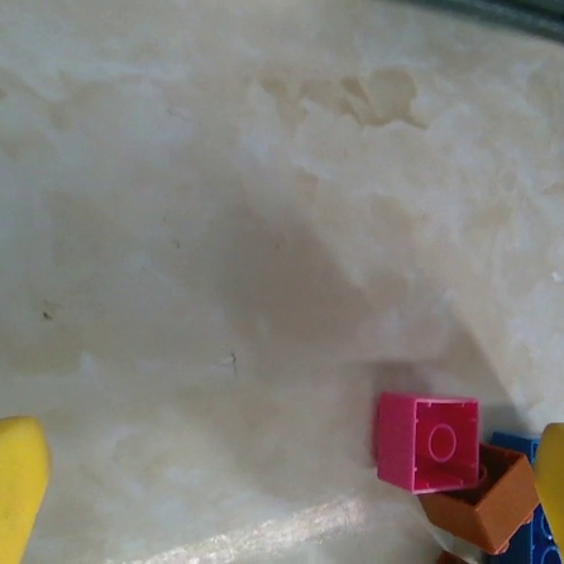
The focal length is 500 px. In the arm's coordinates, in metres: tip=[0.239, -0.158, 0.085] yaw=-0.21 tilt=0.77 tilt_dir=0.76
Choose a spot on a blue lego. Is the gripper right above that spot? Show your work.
Blue lego: at (533, 545)
Where the gripper would land: (177, 404)
Offset right in the image ~ 0.134 m
Offset up in the image ~ -0.058 m
Image right, in the arm's axes = (cos(yaw), sin(yaw)) = (cos(-0.21), sin(-0.21)) = (0.978, -0.208)
Image up, in the arm's axes = (-sin(yaw), cos(yaw)) = (0.208, 0.978)
Move = offset right * image right + offset up * image up = 0.134 * (0.978, -0.208) + (-0.058) * (0.208, 0.978) = (0.119, -0.085) m
Target = tip + move = (0.239, -0.158) + (0.119, -0.085) = (0.358, -0.243) m
Length of the move = sqrt(0.119**2 + (-0.085)**2) = 0.146 m
Lined up (within 0.02 m)? 0.146 >= 0.02, so no
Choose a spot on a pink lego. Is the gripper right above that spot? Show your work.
Pink lego: at (426, 436)
Where the gripper would land: (177, 404)
Offset right in the image ~ 0.083 m
Offset up in the image ~ -0.013 m
Image right, in the arm's axes = (cos(yaw), sin(yaw)) = (cos(-0.21), sin(-0.21)) = (0.978, -0.208)
Image up, in the arm's axes = (-sin(yaw), cos(yaw)) = (0.208, 0.978)
Move = offset right * image right + offset up * image up = 0.083 * (0.978, -0.208) + (-0.013) * (0.208, 0.978) = (0.078, -0.030) m
Target = tip + move = (0.239, -0.158) + (0.078, -0.030) = (0.317, -0.188) m
Length of the move = sqrt(0.078**2 + (-0.030)**2) = 0.084 m
Lined up (within 0.02 m)? 0.084 >= 0.02, so no
